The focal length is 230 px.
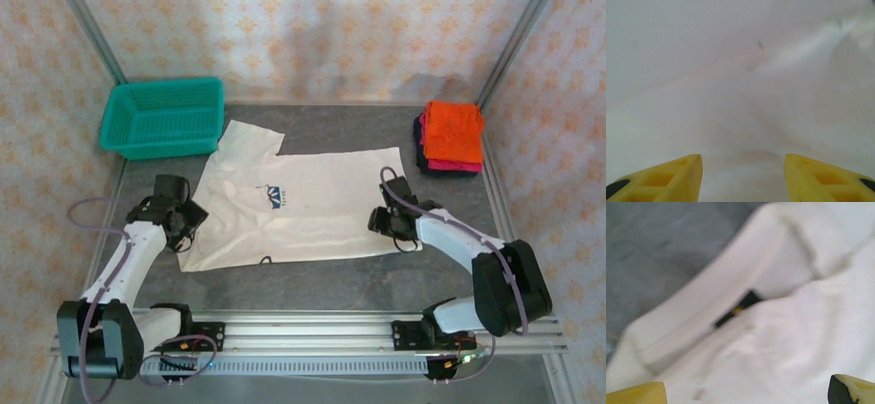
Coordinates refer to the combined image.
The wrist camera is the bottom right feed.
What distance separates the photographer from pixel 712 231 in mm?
156

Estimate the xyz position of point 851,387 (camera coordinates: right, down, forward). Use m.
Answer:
(0.039, 0.029, 0.077)

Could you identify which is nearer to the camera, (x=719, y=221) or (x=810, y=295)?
(x=719, y=221)

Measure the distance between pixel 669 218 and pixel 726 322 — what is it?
0.08 metres

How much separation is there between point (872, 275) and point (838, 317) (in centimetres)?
4.7

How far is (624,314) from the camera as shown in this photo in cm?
15.0

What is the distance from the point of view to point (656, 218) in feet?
0.48

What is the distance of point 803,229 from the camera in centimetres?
17.1

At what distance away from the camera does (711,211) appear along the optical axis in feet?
0.51

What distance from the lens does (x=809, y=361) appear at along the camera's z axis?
189 millimetres

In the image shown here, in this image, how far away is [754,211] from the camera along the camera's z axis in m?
0.16

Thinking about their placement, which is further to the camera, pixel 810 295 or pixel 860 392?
pixel 810 295

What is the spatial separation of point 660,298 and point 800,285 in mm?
104

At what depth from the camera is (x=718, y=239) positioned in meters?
0.16

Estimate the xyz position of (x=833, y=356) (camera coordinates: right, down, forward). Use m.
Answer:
(0.080, 0.046, 0.194)

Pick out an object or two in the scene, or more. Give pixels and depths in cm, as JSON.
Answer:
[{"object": "dark tag", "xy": [737, 308], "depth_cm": 16.8}]

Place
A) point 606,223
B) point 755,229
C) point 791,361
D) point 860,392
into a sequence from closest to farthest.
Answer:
point 860,392
point 606,223
point 755,229
point 791,361

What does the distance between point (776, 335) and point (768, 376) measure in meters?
0.04
